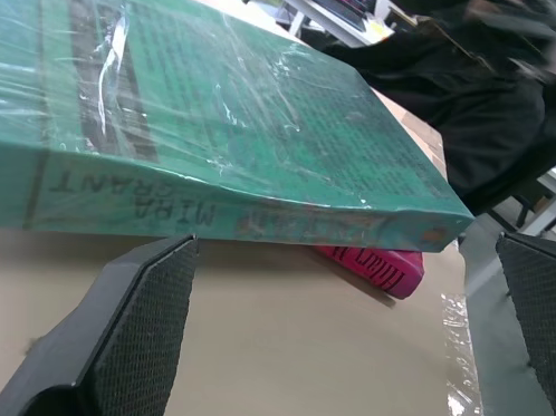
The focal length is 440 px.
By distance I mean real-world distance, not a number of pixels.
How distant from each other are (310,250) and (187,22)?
0.139m

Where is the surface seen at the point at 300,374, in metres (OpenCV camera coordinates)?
(0.008, 0.061, 0.159)

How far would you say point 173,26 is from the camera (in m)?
0.228

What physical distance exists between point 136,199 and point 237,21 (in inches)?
7.48

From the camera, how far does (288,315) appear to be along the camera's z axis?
7.07 inches

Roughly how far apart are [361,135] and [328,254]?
77 mm

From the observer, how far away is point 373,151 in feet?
0.811

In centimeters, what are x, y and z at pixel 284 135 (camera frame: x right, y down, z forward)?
(0.3, -3.3, 20.0)

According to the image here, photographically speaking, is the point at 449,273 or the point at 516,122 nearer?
the point at 449,273

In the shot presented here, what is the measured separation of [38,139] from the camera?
0.400 feet

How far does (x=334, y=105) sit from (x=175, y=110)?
130 mm

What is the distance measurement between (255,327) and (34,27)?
0.433 feet

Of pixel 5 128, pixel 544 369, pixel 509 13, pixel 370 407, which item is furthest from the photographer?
pixel 509 13

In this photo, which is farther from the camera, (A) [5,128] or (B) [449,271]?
(B) [449,271]

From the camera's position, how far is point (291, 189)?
6.91 inches

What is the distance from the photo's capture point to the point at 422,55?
96.3 centimetres

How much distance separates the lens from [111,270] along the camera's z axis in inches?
2.99

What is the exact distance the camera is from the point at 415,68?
37.37 inches

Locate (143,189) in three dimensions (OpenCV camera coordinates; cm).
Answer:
(-4.1, -0.6, 14.0)

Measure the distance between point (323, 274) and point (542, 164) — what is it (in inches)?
31.99

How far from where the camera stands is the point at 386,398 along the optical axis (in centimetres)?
17.4

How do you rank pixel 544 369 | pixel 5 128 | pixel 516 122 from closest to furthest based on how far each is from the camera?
1. pixel 544 369
2. pixel 5 128
3. pixel 516 122

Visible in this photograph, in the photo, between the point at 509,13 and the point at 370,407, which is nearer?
the point at 370,407
